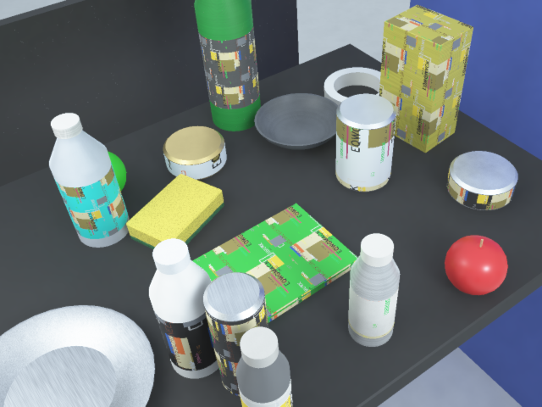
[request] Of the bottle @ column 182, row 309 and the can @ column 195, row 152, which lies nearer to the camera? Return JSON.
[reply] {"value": "bottle"}
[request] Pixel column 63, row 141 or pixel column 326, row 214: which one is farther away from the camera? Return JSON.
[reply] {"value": "pixel column 326, row 214"}
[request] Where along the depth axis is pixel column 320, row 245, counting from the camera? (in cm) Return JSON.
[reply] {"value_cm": 72}
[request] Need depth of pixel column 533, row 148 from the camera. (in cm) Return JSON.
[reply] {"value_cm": 102}
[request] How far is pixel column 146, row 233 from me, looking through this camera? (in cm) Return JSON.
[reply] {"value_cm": 73}
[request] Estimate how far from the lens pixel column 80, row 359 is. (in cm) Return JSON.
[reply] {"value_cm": 63}
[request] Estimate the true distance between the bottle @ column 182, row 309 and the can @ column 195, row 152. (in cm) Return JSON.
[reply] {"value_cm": 33}
